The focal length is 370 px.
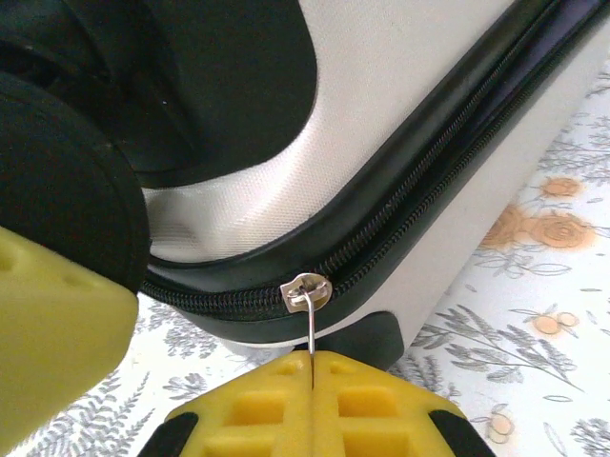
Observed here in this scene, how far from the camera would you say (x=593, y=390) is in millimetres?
176

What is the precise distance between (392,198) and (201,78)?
0.219 feet

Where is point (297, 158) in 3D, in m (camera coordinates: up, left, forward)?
(0.018, 0.003, 0.094)

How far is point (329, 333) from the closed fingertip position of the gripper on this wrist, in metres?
0.03

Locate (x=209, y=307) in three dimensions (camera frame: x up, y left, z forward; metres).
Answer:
(-0.024, 0.030, 0.112)

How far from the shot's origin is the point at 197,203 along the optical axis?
0.10 m

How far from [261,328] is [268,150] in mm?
54

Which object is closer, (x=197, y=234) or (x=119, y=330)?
(x=119, y=330)

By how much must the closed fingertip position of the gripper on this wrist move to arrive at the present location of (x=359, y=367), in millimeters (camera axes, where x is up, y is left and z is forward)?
(6, -10, -14)

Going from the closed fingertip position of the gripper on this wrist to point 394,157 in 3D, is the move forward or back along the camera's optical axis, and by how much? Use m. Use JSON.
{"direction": "forward", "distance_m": 0.020}

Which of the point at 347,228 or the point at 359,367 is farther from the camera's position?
the point at 347,228

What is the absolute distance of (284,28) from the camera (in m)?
0.08

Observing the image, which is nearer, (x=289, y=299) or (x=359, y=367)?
(x=359, y=367)

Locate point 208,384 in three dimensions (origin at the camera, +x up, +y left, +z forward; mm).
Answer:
(-100, 64, 237)

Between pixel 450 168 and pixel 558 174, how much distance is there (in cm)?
18.3

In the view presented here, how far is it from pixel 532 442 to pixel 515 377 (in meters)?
0.03

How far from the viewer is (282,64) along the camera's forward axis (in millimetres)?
83

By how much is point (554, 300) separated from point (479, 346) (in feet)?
0.17

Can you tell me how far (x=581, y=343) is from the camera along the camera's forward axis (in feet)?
0.62

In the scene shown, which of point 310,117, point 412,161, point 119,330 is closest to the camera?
point 119,330

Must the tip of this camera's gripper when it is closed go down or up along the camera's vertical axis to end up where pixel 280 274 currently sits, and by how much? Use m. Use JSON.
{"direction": "up", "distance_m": 0.022}

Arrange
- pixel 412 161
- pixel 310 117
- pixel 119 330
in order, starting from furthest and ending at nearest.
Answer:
pixel 412 161 → pixel 310 117 → pixel 119 330

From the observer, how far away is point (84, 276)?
6.2 cm

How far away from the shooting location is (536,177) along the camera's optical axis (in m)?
0.27

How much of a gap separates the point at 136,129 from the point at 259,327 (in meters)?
0.07

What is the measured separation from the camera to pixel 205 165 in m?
0.10

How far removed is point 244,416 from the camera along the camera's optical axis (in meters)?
0.07
